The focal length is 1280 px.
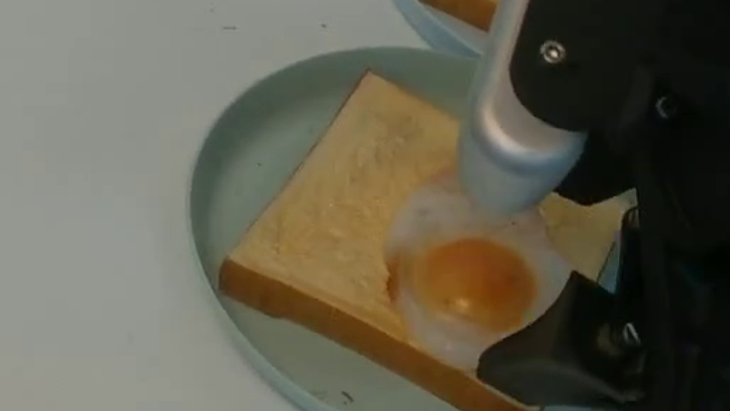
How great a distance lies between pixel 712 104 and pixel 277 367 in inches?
6.68

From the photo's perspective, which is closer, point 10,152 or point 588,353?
point 588,353

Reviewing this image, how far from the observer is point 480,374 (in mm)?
363

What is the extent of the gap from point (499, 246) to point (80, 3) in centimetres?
20.7

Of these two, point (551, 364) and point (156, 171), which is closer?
point (551, 364)

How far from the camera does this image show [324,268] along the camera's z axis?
1.317ft

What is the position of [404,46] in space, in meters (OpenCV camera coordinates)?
(0.016, -0.066, 0.533)

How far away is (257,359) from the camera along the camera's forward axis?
397mm

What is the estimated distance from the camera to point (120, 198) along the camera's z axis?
44.8 cm

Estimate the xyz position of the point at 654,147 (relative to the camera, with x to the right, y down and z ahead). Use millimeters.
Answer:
(71, -14, 313)

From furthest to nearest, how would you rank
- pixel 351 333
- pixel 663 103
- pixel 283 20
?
pixel 283 20
pixel 351 333
pixel 663 103

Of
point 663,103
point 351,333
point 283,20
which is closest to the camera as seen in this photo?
point 663,103

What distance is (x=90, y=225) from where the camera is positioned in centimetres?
43.7

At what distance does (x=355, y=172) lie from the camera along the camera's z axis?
434mm

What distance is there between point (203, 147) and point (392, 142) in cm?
6.5

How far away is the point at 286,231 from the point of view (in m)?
0.408

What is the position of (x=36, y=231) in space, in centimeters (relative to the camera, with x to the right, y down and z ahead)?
(-10.9, 0.9, 43.1)

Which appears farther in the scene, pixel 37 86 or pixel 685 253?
pixel 37 86

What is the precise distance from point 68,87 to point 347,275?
0.472 ft

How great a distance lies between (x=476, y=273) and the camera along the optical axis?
0.402m

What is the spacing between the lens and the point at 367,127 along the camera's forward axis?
0.450m

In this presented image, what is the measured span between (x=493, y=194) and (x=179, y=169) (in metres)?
0.220

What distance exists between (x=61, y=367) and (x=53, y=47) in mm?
146
